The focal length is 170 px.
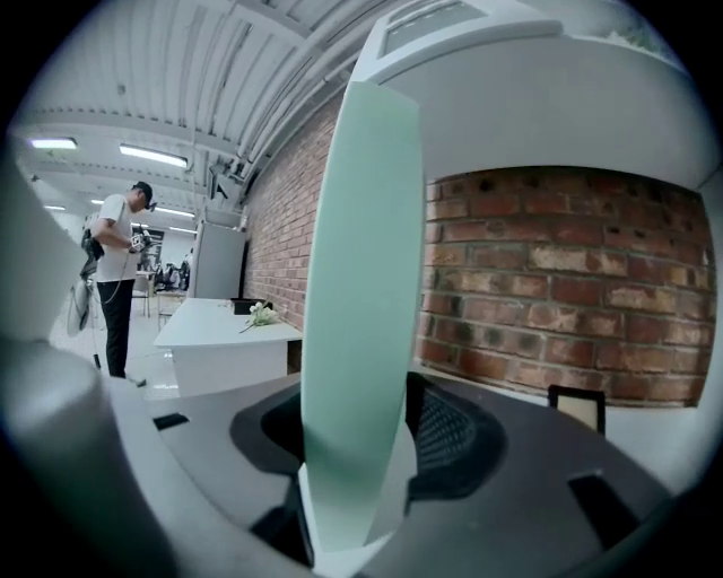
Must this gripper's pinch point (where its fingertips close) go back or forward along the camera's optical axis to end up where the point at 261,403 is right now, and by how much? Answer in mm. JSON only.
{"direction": "back", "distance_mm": 58}

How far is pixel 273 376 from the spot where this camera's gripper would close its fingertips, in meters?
0.728

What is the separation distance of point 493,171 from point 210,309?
4.987ft

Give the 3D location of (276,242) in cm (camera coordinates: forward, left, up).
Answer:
(113.2, 64.9, 35.5)

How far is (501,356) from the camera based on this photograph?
28.4 centimetres

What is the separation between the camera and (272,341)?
0.633 metres

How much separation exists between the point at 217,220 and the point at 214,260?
91.9 cm

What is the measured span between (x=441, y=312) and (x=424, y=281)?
0.086 m

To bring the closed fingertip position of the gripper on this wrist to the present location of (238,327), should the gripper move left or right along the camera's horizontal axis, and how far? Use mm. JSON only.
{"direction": "left", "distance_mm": 587}

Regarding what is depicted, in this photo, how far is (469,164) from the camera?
0.862 ft

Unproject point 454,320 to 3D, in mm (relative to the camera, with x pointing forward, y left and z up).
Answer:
(358, -202, -66)

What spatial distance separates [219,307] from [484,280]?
146.8 centimetres

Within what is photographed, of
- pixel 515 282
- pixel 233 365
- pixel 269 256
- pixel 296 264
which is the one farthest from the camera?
pixel 269 256

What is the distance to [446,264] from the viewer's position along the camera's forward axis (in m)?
0.378

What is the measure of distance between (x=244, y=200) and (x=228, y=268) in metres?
2.120

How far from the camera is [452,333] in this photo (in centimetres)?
35.9

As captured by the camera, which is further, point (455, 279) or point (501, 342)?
point (455, 279)

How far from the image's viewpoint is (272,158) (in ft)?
5.652

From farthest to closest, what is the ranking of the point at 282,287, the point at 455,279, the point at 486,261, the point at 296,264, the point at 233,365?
1. the point at 282,287
2. the point at 296,264
3. the point at 233,365
4. the point at 455,279
5. the point at 486,261

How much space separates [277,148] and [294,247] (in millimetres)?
1840

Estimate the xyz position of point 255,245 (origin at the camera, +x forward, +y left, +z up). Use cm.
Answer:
(155.9, 113.6, 47.1)

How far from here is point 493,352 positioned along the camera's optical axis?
296 mm

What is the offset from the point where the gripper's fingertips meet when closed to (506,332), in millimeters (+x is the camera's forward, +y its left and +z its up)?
(176, -293, -31)

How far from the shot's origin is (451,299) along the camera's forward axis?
0.367 meters

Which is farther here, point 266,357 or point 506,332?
point 266,357

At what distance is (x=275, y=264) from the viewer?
1.108m

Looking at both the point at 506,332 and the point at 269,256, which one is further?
the point at 269,256
